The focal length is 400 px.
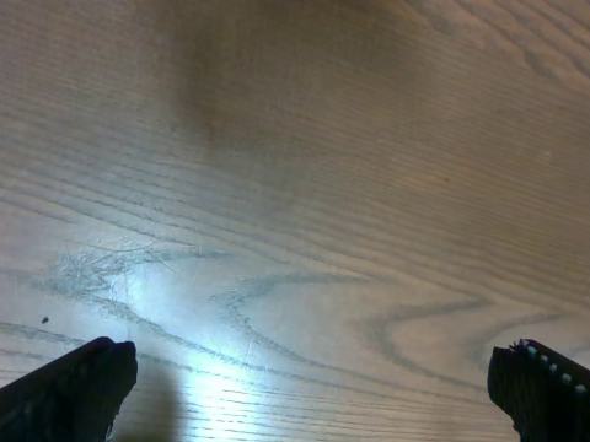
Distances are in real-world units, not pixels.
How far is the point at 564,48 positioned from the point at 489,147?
95mm

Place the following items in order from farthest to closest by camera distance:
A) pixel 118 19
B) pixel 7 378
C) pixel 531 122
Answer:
pixel 531 122
pixel 7 378
pixel 118 19

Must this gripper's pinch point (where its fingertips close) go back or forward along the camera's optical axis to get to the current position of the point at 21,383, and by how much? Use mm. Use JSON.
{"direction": "back", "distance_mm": 24}

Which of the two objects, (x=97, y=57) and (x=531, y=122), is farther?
(x=531, y=122)

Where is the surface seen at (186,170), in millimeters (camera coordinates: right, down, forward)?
(-67, -32, 252)

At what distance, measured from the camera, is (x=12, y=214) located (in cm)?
23.7

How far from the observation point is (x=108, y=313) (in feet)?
0.85

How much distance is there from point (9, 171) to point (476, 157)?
30.3cm

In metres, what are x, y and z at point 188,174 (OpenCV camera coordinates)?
(-0.066, -0.029, 0.253)

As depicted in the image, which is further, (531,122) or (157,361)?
(531,122)

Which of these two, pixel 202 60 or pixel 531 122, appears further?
pixel 531 122

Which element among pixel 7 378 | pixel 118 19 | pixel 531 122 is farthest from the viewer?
pixel 531 122

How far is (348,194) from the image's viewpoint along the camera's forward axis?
0.28m

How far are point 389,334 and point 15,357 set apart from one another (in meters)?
0.25

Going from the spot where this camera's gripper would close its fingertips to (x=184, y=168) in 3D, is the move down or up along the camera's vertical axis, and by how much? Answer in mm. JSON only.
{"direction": "up", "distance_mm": 66}

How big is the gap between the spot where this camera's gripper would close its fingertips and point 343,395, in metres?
0.24

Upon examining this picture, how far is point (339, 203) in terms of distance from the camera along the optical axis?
10.89 inches

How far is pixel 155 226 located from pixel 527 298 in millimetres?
301

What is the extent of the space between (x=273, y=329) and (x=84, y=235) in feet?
0.45

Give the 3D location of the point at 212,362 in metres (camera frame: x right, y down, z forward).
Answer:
(-0.057, 0.099, 0.281)

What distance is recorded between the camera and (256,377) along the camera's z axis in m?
0.29

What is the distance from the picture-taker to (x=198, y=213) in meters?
0.26

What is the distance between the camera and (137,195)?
0.817 ft

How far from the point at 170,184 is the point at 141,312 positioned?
0.281 ft

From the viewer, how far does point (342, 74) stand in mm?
260

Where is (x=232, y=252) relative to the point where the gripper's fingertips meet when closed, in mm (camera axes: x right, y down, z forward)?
(-45, -13, 173)

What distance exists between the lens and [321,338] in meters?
0.29
